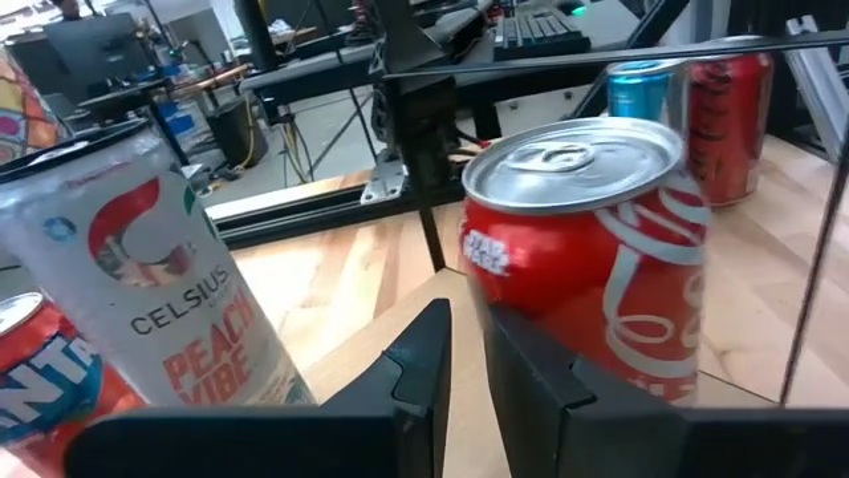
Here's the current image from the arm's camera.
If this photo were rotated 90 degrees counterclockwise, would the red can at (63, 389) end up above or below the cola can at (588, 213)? Below.
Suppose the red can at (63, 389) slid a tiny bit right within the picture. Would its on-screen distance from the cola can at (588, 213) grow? No.
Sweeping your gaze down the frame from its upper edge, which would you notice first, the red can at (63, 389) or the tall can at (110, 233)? The tall can.
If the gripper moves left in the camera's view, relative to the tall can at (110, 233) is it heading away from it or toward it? Toward it.
